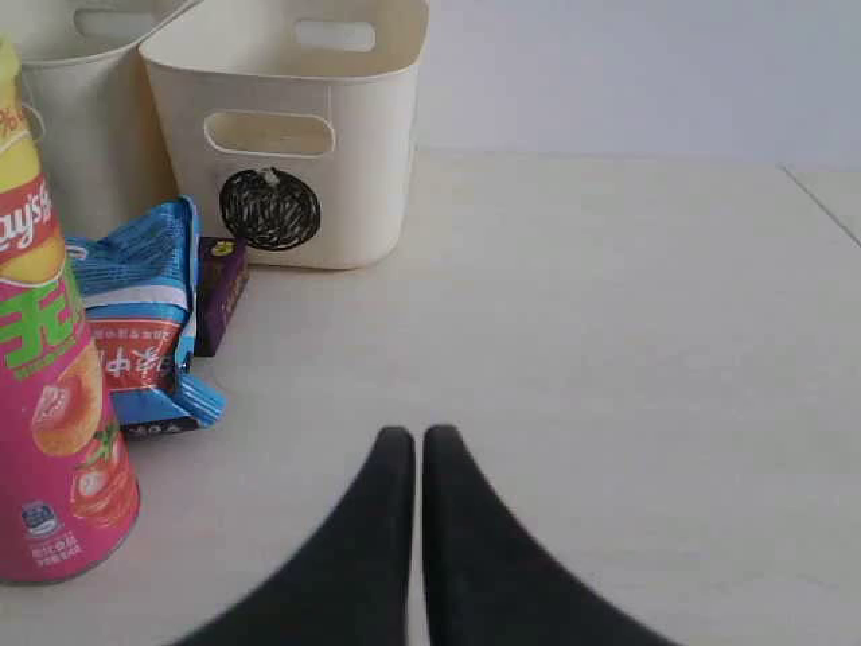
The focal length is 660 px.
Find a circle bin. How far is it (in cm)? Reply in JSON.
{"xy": [285, 97], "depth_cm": 38.9}
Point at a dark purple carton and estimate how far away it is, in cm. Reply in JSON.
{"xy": [222, 255], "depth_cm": 43.1}
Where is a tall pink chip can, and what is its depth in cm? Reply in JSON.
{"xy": [70, 501], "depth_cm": 25.8}
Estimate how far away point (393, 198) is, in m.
0.463
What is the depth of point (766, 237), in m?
0.538
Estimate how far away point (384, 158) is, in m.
0.431
